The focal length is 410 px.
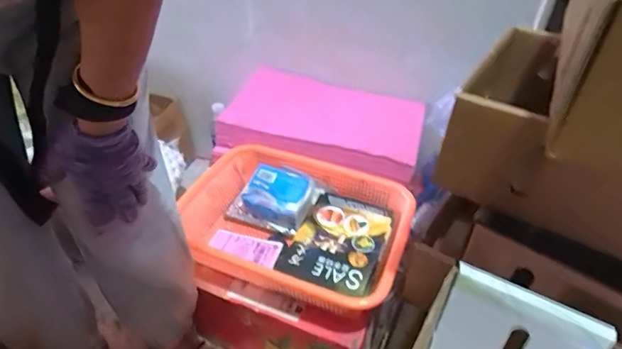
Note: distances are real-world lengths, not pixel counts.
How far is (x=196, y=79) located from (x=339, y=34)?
1.442 feet

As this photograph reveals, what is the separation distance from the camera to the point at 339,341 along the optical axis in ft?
2.002

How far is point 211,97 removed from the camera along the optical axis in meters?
1.067

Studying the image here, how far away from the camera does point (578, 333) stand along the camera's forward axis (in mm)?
332

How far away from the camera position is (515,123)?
0.358m

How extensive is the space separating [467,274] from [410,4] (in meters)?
1.012

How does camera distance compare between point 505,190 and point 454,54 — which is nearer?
point 505,190

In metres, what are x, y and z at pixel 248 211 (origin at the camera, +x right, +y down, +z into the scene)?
(-0.121, 0.072, 0.792)

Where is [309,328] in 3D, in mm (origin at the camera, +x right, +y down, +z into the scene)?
(-2, 238, 630)

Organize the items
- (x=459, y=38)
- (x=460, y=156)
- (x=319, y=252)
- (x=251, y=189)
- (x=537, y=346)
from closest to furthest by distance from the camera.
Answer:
(x=537, y=346)
(x=460, y=156)
(x=319, y=252)
(x=251, y=189)
(x=459, y=38)

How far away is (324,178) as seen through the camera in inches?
31.73

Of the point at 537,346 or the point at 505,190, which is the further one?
the point at 505,190

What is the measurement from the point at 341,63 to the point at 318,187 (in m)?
0.514

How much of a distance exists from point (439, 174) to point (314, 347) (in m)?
0.358

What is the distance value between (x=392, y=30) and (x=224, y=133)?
62.9 centimetres

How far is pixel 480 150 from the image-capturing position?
1.301 ft

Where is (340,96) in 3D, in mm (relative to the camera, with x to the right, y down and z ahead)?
(69, -182, 950)

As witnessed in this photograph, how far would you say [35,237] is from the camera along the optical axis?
0.479 metres

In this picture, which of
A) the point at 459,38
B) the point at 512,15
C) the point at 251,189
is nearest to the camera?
the point at 251,189

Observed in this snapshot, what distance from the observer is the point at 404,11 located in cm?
118.1

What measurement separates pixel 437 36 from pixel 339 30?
285mm

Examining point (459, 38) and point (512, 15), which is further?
point (459, 38)

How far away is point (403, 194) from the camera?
737 mm
